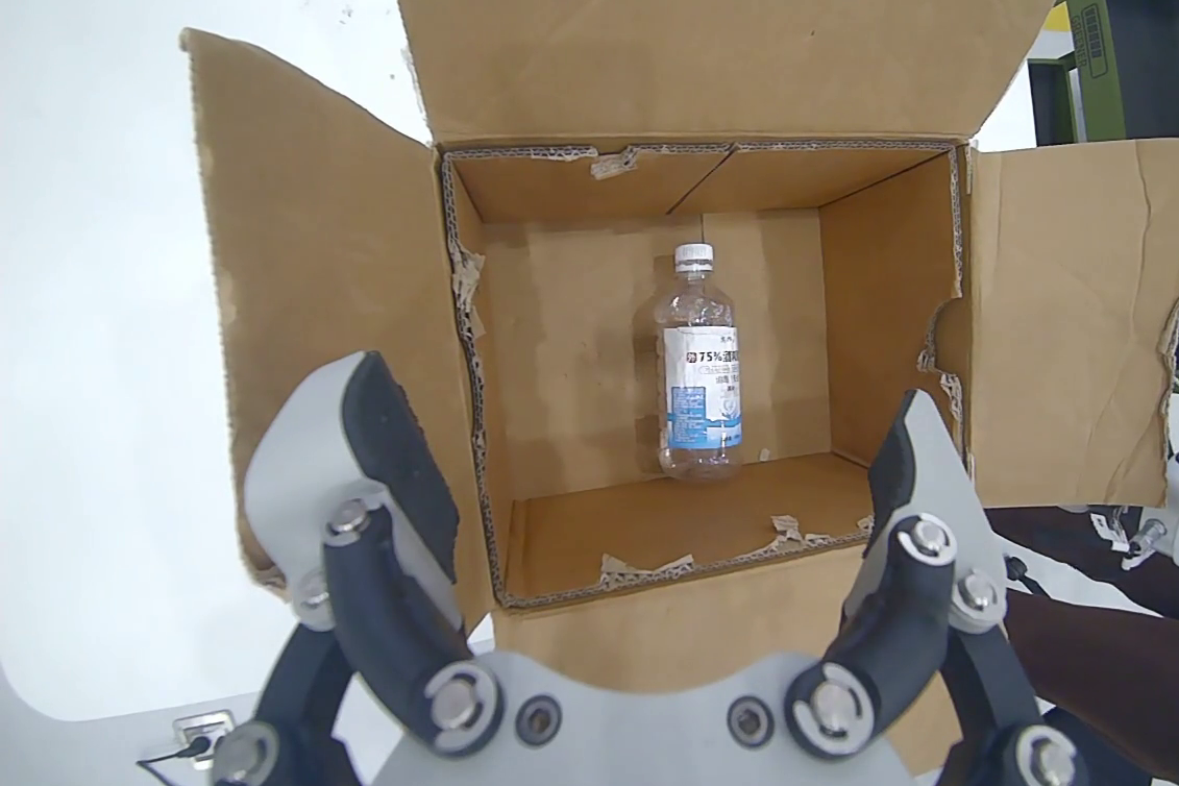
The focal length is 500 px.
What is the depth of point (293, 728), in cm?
7.0
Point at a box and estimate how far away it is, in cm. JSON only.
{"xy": [669, 30], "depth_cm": 20.9}
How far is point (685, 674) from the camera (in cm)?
25.8
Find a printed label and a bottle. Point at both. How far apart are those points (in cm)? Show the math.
Printed label: at (702, 370), depth: about 36.8 cm
Bottle: at (696, 324), depth: about 36.8 cm
Offset across the image: about 3.4 cm
Depth offset = 36.8 - 36.8 = 0.0 cm
Distance = sqrt(offset across the image^2 + depth offset^2) = sqrt(3.4^2 + 0.0^2) = 3.4 cm
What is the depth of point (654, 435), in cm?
42.4
